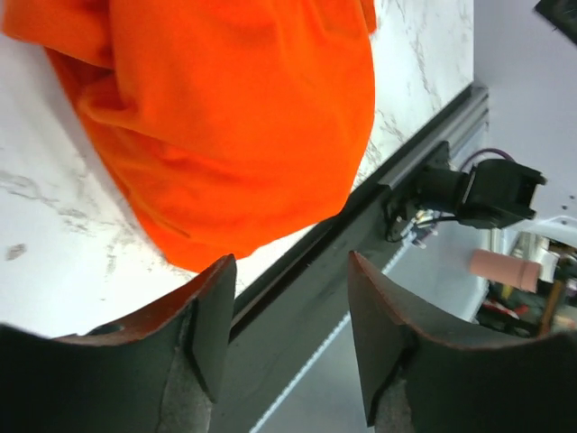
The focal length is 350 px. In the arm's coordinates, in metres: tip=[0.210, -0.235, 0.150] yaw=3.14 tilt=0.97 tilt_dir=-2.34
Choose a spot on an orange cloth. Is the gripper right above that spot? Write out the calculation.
Orange cloth: at (225, 110)
Where the gripper would land: (170, 219)
Error right in the image: about 0.020 m
Error up in the image: about 0.065 m
Image right, in the arm's axes = (cos(yaw), sin(yaw)) = (cos(3.14), sin(3.14)) = (-1.000, 0.002)
Image up, in the arm's axes = (-sin(yaw), cos(yaw)) = (-0.002, -1.000)
Move = error right * image right + error up * image up = 0.020 * (-1.000, 0.002) + 0.065 * (-0.002, -1.000) = (-0.020, -0.065) m
New position = tip + move = (0.210, -0.235) + (-0.020, -0.065) = (0.190, -0.300) m
Distance to move = sqrt((-0.020)^2 + (-0.065)^2) = 0.068 m
Lined up (within 0.02 m)? 0.068 >= 0.02, so no
